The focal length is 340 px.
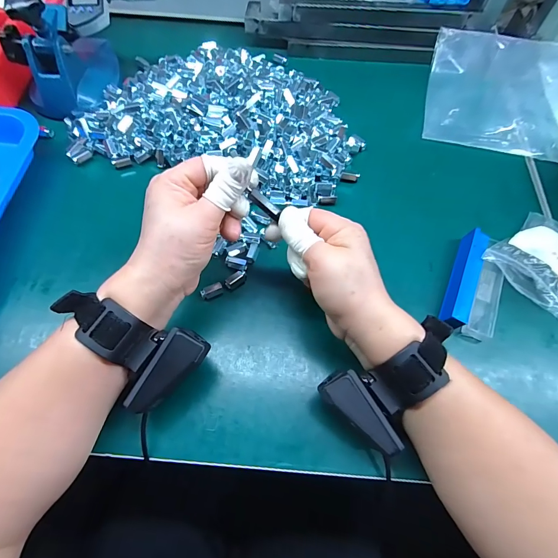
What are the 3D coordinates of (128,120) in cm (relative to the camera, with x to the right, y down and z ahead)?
(-17.3, -18.0, 39.6)

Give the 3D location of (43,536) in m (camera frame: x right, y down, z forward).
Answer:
(-0.359, 0.394, 0.483)

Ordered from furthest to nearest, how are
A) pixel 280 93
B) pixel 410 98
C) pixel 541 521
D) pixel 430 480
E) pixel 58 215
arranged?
pixel 410 98, pixel 280 93, pixel 58 215, pixel 430 480, pixel 541 521

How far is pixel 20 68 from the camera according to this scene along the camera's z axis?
1.404 feet

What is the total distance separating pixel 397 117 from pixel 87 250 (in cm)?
42.1

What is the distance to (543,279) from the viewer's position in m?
0.321

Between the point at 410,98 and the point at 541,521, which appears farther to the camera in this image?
the point at 410,98

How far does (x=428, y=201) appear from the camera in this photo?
15.72 inches

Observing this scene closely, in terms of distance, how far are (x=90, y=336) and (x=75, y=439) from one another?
0.248ft

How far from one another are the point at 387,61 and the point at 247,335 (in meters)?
0.461

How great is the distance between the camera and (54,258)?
34.2 cm

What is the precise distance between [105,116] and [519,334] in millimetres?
502

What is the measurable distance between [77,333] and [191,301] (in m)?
0.111

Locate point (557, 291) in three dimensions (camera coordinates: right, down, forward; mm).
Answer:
(256, 13, 319)

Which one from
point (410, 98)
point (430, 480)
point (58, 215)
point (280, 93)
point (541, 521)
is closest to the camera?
point (541, 521)

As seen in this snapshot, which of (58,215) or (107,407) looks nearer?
(107,407)

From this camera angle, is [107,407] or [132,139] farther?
[132,139]

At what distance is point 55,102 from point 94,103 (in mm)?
42

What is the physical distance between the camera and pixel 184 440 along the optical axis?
10.51 inches

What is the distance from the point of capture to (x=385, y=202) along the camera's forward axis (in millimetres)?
398

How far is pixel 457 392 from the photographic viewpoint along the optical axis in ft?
0.757

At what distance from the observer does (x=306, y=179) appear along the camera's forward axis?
1.295 ft

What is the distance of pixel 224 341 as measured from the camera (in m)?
0.311
